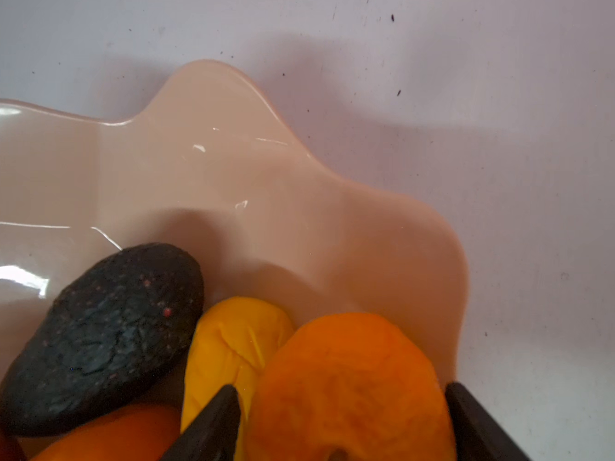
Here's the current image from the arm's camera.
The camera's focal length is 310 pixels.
<question>I want to know how far the black avocado at (116, 330) is from the bowl at (61, 188). Reply in plain English.</question>
<answer>Close to 7.1 cm.</answer>
<question>Let's figure out how wide the black avocado at (116, 330) is. Reply in plain English.</question>
<answer>Maybe 4.9 cm.</answer>
<question>Which sits further from the lens, the bowl at (61, 188) or the black avocado at (116, 330)? Reply in plain English.</question>
<answer>I'd go with the bowl.</answer>
